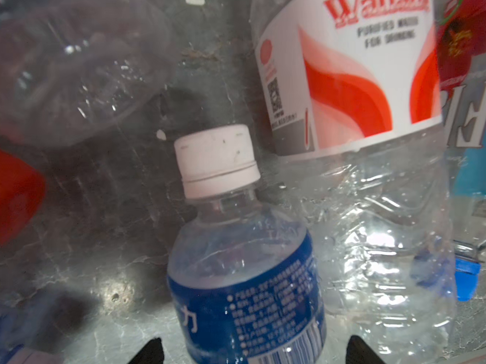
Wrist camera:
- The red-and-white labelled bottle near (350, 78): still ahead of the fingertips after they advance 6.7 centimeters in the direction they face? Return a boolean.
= False
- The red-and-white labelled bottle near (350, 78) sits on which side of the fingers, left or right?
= right
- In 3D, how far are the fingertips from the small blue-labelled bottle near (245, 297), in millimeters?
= 29
